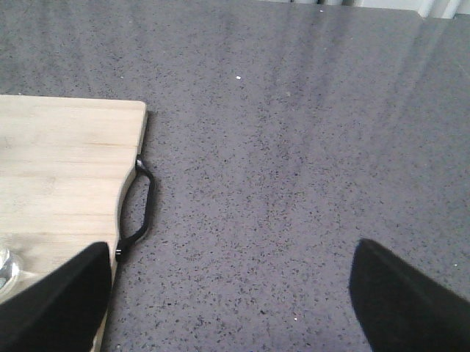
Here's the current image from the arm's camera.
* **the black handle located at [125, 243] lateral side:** Left.
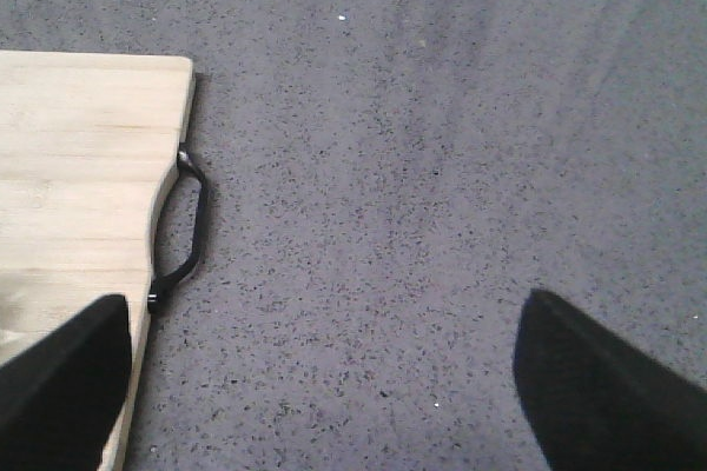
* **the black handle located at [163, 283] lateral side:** Left.
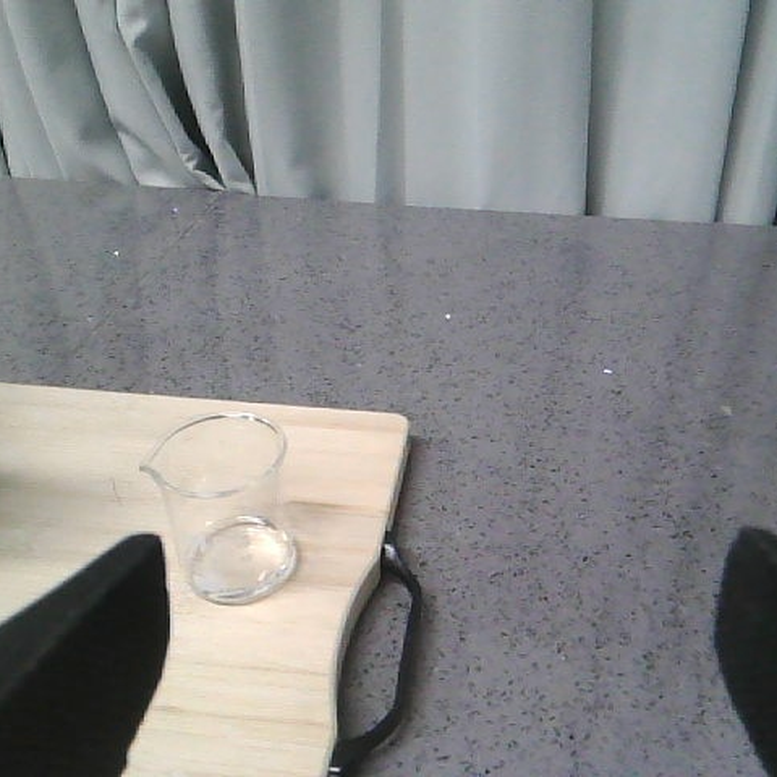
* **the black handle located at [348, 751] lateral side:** Left.
